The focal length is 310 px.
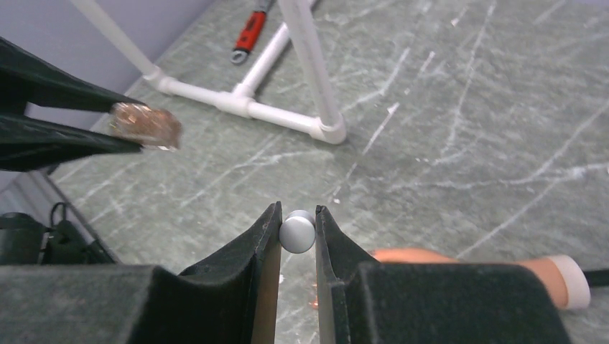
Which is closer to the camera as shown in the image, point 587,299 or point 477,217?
point 587,299

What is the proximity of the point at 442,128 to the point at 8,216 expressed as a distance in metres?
0.575

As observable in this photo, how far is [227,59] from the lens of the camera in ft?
2.013

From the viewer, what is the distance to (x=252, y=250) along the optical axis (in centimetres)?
8.9

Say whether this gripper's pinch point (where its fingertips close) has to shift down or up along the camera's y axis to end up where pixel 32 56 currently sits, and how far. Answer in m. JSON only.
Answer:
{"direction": "up", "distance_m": 0.079}

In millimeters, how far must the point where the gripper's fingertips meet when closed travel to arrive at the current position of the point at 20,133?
148

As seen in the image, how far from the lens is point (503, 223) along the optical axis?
356 mm

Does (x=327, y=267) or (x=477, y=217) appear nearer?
(x=327, y=267)

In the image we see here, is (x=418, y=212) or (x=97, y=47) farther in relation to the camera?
(x=97, y=47)

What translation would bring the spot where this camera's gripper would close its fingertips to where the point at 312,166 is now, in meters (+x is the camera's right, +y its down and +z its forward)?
(0.008, -0.024, 0.306)

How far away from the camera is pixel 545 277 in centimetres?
28.7

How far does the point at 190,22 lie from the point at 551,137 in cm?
76.0

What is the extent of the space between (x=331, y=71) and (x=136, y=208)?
0.396m

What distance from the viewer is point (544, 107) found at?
402mm

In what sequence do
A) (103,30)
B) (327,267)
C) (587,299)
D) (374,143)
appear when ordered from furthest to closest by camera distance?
1. (103,30)
2. (374,143)
3. (587,299)
4. (327,267)

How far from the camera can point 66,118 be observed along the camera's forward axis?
2.067 feet

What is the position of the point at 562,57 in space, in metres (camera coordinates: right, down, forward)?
(0.350, -0.157, 0.427)

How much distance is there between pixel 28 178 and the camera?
60.9 cm

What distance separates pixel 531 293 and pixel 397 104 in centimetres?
45.8

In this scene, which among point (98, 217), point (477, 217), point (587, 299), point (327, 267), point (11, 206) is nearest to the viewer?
point (327, 267)

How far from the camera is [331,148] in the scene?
46.0 centimetres

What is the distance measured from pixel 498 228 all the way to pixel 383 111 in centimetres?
21.8

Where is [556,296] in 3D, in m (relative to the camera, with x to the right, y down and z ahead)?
(0.225, 0.115, 0.282)

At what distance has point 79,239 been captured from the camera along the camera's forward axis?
0.499 m

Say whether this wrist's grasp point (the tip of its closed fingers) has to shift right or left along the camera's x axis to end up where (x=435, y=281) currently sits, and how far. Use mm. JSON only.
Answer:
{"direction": "right", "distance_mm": 19}

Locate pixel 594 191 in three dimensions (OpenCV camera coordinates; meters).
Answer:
(0.318, 0.024, 0.345)

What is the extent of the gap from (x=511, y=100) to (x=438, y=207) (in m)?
0.186
